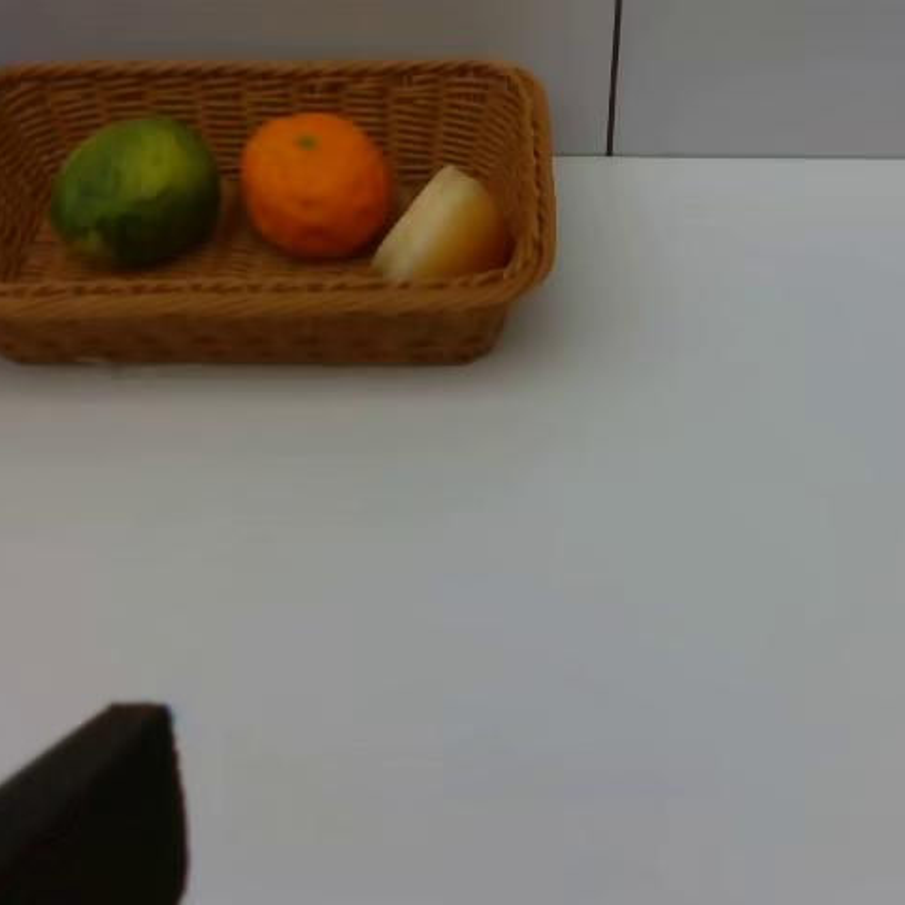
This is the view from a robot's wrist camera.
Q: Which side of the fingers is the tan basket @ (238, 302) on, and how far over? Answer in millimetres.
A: left: 138mm
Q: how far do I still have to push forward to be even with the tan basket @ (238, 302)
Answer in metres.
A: around 0.366m
